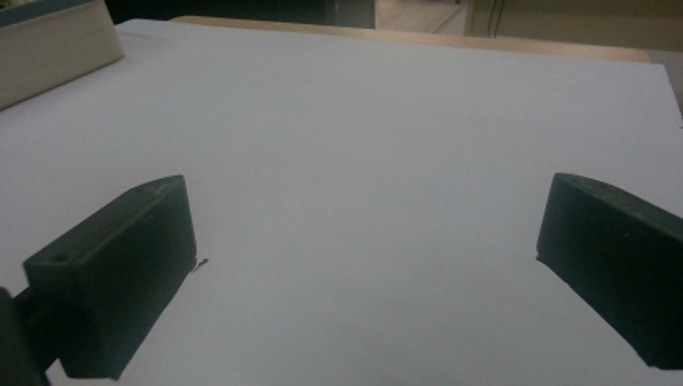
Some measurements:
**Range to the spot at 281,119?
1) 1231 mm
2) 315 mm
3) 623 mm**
2)

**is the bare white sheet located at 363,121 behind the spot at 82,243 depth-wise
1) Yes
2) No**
1)

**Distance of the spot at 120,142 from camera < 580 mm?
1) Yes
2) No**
1)

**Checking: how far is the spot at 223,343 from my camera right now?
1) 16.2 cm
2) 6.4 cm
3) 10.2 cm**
1)

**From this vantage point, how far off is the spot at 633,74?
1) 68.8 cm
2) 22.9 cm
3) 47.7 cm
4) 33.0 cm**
4)

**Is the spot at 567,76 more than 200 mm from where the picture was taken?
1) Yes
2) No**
1)

